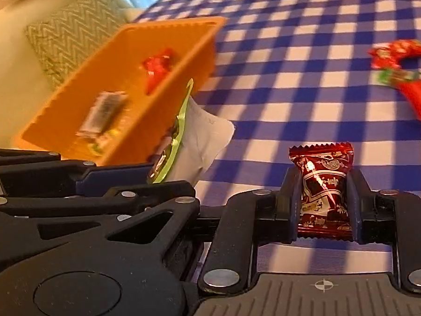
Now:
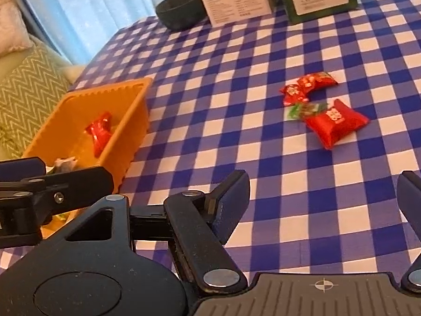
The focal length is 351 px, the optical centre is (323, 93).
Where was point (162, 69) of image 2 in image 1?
[235, 15]
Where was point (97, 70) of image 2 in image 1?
[162, 9]
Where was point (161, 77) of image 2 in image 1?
[233, 23]
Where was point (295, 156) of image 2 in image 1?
[380, 124]
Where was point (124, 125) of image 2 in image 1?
[185, 65]
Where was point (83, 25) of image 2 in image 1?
out of view
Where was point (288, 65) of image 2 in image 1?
[377, 28]
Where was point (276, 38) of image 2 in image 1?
[365, 0]
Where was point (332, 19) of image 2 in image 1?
out of view
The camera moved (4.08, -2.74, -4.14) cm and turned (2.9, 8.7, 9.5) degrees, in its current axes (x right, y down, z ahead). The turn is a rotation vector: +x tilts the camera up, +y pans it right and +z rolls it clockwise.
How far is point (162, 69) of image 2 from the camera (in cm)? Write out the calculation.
In image 1: (235, 15)
Lens distortion: too large to triangulate
Estimated depth ≈ 59.7 cm
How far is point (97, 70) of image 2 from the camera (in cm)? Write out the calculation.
In image 1: (162, 9)
Lens distortion: too large to triangulate
Estimated depth ≈ 67.7 cm
